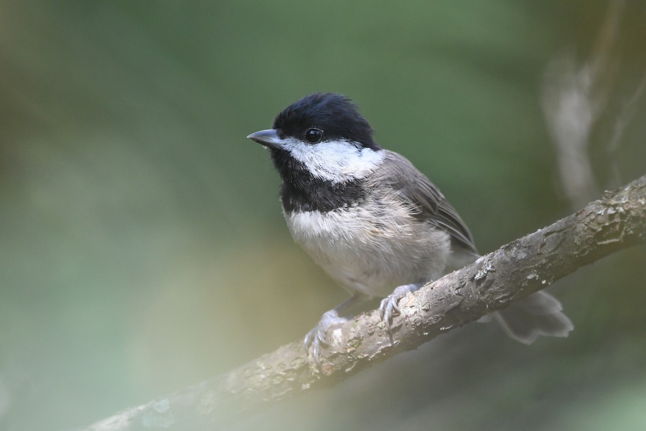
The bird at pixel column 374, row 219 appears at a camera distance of 8.7 inches.
